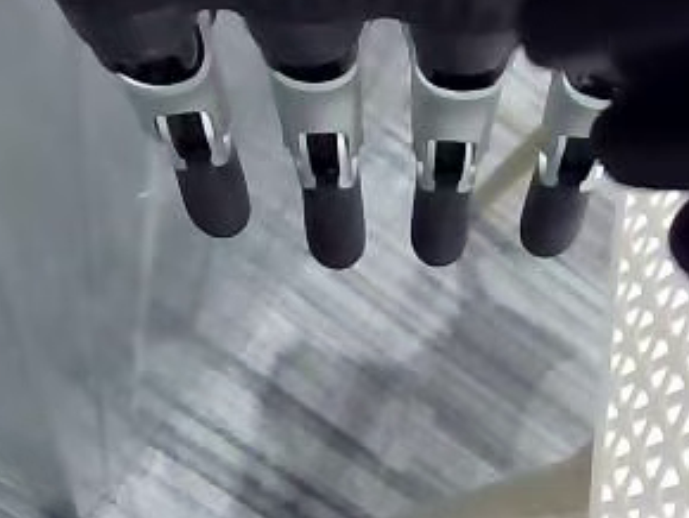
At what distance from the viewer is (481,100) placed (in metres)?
0.143

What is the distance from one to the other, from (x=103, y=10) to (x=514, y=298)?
2.167ft

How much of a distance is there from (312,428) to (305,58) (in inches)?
22.10

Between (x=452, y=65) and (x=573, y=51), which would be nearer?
(x=573, y=51)

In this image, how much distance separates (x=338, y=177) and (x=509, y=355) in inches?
22.80

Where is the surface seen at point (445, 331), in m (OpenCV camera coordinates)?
(0.099, 0.071, 0.702)

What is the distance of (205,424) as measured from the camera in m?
0.648

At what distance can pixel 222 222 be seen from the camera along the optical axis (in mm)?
174

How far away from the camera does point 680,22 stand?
5.1 centimetres

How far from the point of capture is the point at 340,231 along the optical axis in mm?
174

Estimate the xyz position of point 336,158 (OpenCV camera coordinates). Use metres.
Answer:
(-0.001, -0.021, 0.156)

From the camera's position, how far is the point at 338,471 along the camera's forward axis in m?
0.647

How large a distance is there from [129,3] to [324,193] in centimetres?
7.9

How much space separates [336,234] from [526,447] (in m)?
0.563

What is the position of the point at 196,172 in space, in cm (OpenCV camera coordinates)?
(-3.0, -1.7, 16.2)

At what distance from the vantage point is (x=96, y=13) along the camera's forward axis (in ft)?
0.314

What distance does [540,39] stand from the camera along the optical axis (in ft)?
0.207

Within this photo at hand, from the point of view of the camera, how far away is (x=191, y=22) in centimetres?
12.8

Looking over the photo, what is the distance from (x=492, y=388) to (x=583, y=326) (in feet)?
0.406
